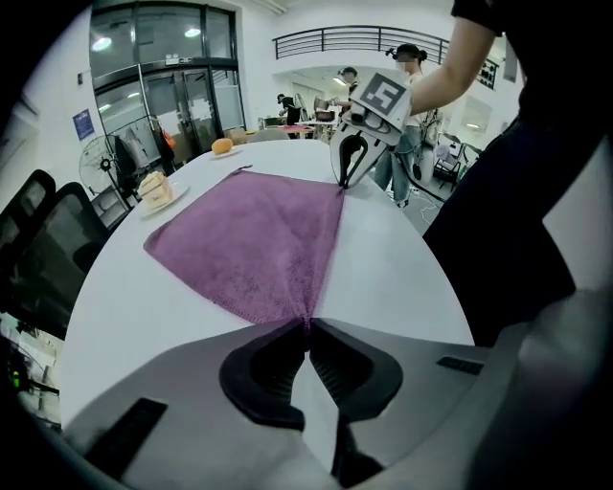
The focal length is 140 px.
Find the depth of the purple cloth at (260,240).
Estimated at 177 mm.
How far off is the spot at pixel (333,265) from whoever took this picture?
Roughly 156 mm.
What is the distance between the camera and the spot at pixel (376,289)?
It's roughly 137 mm from the lens.
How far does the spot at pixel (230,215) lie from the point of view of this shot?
Estimated at 213 mm.
